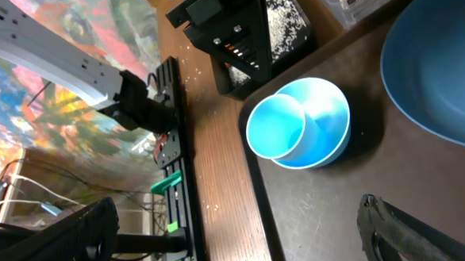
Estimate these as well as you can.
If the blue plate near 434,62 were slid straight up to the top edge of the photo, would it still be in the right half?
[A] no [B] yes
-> [B] yes
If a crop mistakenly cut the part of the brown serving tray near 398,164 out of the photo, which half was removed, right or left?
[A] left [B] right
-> [B] right
